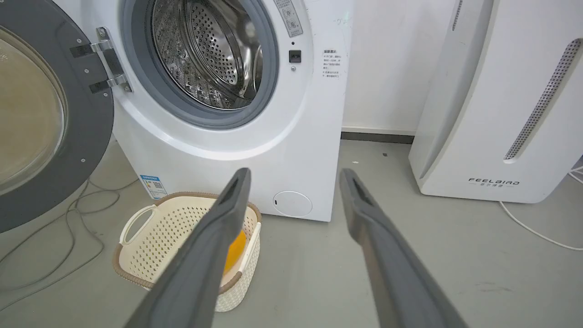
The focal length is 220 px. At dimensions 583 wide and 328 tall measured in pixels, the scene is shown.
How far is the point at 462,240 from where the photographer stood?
0.611 meters

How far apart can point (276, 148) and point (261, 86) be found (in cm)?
14.0

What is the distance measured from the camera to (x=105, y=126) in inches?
19.38

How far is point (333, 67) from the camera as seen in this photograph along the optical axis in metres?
0.390

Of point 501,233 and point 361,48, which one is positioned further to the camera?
point 361,48

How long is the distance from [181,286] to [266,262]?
584 millimetres

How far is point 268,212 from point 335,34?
493 mm

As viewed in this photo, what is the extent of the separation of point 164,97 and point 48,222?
687mm

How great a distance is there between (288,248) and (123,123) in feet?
1.790

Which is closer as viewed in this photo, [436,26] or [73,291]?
[73,291]

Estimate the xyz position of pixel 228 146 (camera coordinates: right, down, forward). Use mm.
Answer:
(-154, -38, 563)

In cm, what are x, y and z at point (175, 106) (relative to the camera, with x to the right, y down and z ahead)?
(-27.3, -13.0, 52.9)

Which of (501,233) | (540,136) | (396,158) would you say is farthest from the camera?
(396,158)

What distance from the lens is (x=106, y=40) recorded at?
455mm

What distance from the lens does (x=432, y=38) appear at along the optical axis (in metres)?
0.734

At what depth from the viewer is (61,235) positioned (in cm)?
68.8

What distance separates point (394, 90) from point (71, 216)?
4.145 ft

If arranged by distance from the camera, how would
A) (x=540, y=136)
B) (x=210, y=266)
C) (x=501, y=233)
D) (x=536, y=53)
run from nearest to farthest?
1. (x=210, y=266)
2. (x=536, y=53)
3. (x=540, y=136)
4. (x=501, y=233)

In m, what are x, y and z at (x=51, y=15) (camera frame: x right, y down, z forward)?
(-0.420, -0.256, 0.366)

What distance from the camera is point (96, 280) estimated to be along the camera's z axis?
56.6 centimetres

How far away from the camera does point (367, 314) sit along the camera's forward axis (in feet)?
1.581

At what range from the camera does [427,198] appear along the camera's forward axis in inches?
29.28

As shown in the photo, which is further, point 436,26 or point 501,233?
point 436,26
